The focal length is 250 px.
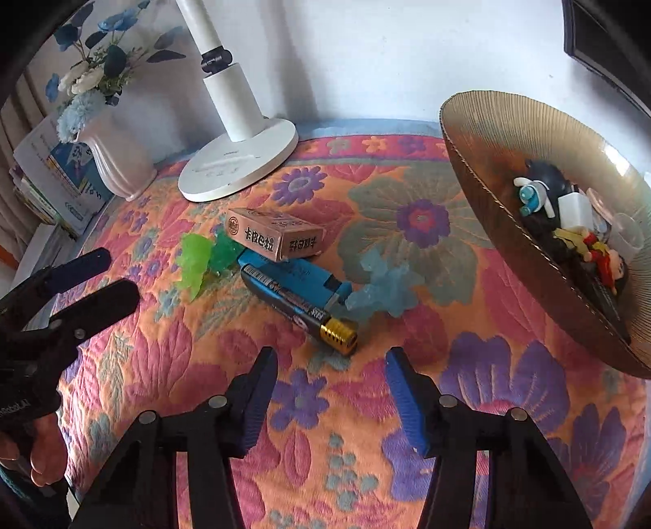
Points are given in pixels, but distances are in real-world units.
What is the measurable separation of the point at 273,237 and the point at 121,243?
0.861 feet

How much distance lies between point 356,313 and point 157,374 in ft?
0.486

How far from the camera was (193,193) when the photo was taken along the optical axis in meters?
0.224

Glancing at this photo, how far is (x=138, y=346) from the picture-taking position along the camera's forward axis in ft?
0.523

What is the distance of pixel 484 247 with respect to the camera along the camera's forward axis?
0.146m

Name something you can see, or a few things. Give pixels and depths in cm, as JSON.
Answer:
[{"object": "gold cap", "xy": [338, 335], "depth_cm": 11.6}, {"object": "blue lighter", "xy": [301, 278], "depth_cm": 14.6}, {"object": "ribbed amber bowl", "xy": [508, 252], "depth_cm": 9.0}, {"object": "pink box", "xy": [274, 237], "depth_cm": 13.4}]

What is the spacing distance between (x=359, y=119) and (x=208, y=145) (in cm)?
20.8

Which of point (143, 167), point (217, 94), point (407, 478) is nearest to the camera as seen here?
point (407, 478)

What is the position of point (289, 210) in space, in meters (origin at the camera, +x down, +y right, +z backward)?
(-0.064, -0.032, -0.196)

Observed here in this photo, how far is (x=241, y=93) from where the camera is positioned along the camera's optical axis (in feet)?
0.683

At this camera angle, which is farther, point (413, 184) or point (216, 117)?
point (216, 117)

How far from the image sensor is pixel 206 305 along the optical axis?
165 millimetres

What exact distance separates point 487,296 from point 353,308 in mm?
83

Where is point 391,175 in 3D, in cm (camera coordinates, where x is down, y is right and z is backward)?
(-9.7, 5.4, -19.6)

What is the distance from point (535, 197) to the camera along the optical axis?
0.131 metres

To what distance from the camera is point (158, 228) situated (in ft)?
0.759

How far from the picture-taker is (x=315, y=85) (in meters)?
0.252

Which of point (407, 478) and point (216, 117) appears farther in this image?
point (216, 117)
